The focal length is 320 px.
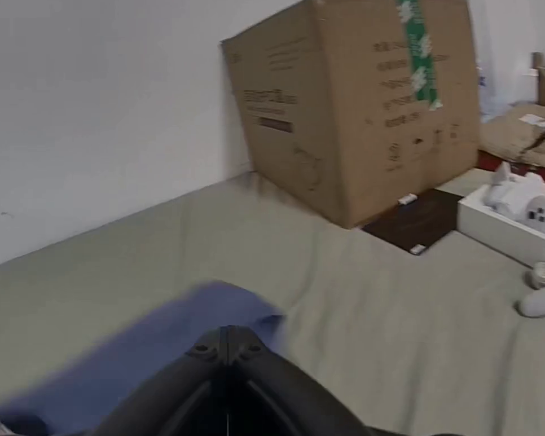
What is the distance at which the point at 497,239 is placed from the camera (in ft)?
1.71

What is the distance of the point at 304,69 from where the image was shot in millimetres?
636

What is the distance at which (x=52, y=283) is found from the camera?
718mm

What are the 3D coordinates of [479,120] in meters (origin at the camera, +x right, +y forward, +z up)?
(0.623, 0.803, 0.272)

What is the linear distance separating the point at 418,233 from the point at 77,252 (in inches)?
36.71

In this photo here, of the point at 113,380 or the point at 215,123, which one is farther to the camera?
the point at 215,123

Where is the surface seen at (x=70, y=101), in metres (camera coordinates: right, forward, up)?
(-0.653, 0.857, 0.380)

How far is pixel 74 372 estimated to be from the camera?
441 millimetres

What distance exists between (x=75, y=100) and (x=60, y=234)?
0.49 meters

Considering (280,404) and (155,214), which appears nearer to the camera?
(280,404)

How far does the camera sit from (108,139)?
0.96 metres

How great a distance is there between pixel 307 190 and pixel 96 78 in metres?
0.76

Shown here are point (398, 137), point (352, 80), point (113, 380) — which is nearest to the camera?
point (113, 380)

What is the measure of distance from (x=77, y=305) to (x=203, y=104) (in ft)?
2.55

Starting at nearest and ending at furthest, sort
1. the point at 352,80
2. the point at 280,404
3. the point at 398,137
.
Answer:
the point at 280,404, the point at 352,80, the point at 398,137

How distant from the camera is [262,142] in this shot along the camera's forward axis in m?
1.04

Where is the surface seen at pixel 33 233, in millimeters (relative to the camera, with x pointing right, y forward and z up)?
(-852, 935, -69)

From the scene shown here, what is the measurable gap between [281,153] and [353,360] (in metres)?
0.64

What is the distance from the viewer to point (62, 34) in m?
0.77

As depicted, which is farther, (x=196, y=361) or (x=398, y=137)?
(x=398, y=137)

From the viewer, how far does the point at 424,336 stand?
41.6 cm

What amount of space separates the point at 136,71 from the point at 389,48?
30.88 inches

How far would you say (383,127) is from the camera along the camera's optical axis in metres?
0.66
